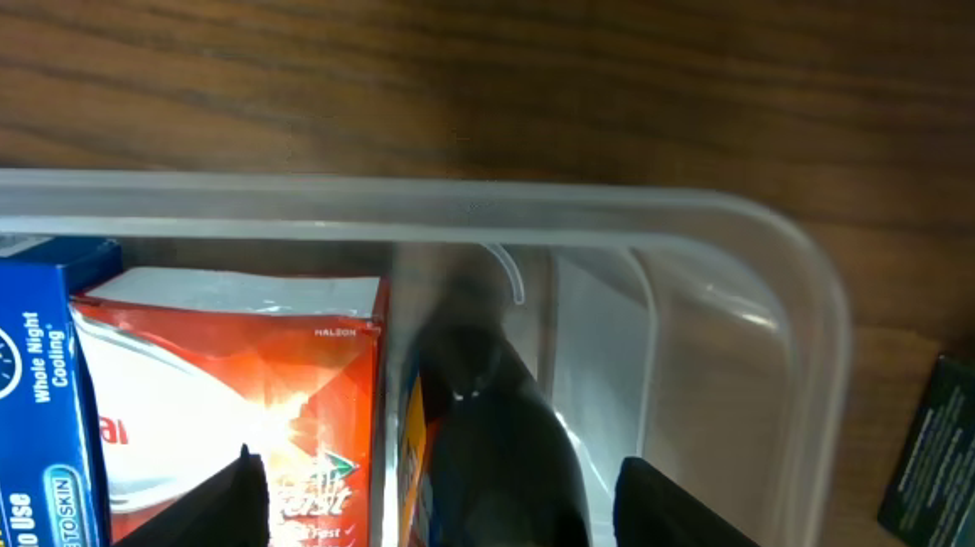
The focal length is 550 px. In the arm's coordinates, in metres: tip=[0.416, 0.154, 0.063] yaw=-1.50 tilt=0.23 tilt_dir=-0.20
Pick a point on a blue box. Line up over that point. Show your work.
Blue box: at (5, 488)
Where the gripper would land: (429, 384)
Offset right in the picture ≈ -0.099 m
Offset up in the picture ≈ -0.016 m
Picture right, in the arm's axes = (cos(yaw), sin(yaw)) = (cos(-1.50), sin(-1.50)) = (0.071, -0.997)
Picture up, in the arm's axes = (-sin(yaw), cos(yaw)) = (0.997, 0.071)
Move = offset right * picture right + offset up * picture up = -0.099 * (0.071, -0.997) + (-0.016) * (0.997, 0.071) = (-0.023, 0.098) m
New position = tip + move = (0.416, 0.154) + (-0.023, 0.098) = (0.393, 0.252) m
Length of the move = sqrt((-0.023)^2 + 0.098^2) = 0.101 m
Already lined up (within 0.02 m)? 0.101 >= 0.02, so no
